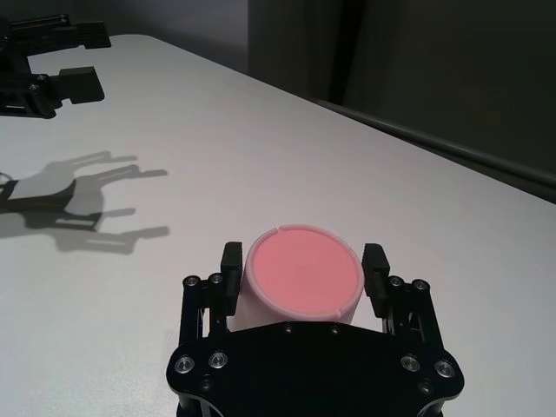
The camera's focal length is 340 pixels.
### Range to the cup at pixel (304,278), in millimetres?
about 148 millimetres

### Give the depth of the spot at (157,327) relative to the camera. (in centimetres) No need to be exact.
about 22 centimetres

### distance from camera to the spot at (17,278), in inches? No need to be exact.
about 9 inches

